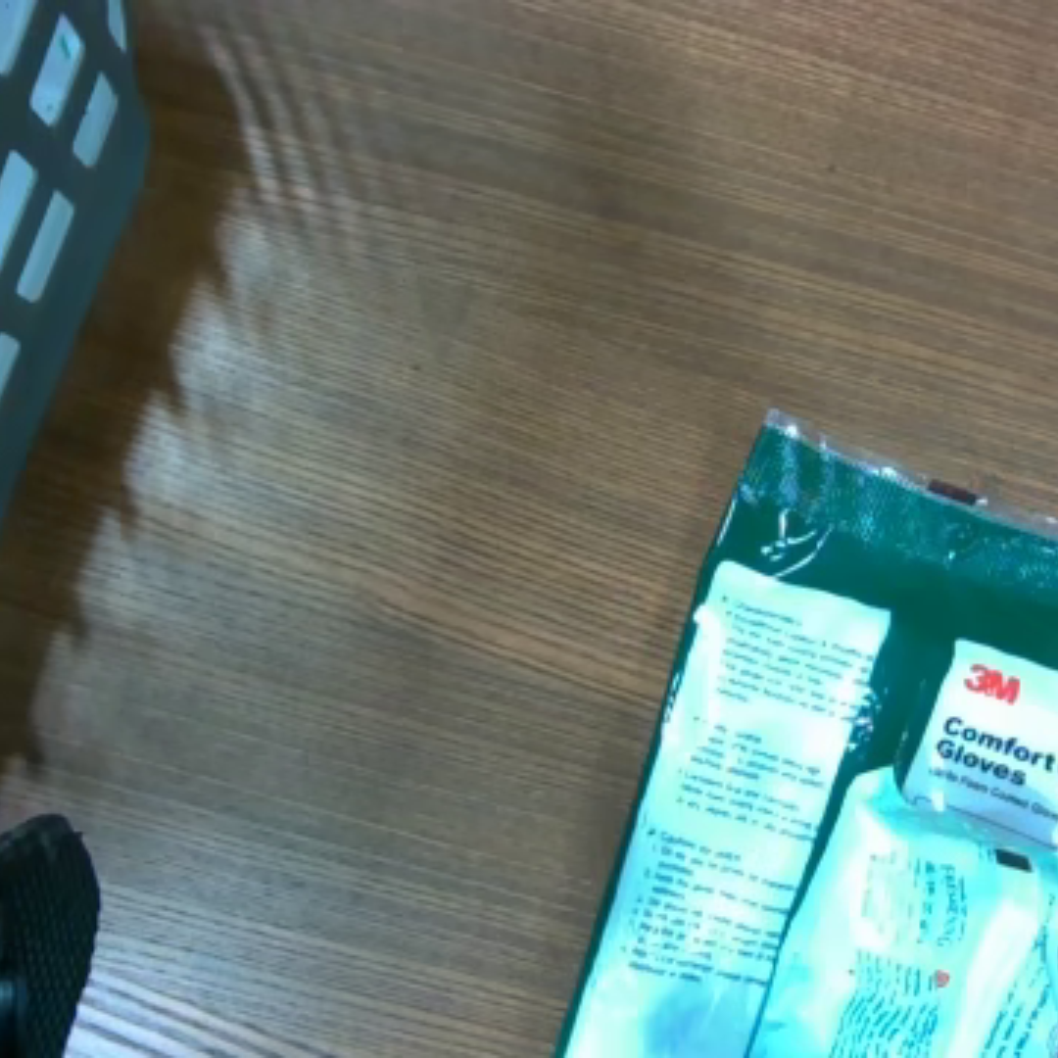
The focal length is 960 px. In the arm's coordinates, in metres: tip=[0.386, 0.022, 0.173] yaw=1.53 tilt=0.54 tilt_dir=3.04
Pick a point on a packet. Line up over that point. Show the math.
Packet: at (915, 680)
Spot straight below the gripper: (565, 699)
Error right in the image ≈ 0.100 m
Error up in the image ≈ 0.008 m
Image right, in the arm's axes = (cos(yaw), sin(yaw)) = (cos(1.53), sin(1.53)) = (0.041, 0.999)
Image up, in the arm's axes = (-sin(yaw), cos(yaw)) = (-0.999, 0.041)
Move = error right × image right + error up × image up = 0.100 × (0.041, 0.999) + 0.008 × (-0.999, 0.041) = (-0.004, 0.100) m
New position = tip + move = (0.386, 0.022) + (-0.004, 0.100) = (0.382, 0.122) m
Distance to move = √((-0.004)² + 0.100²) = 0.100 m
Lined up before the move (within 0.02 m)? 0.100 ≥ 0.02, so no
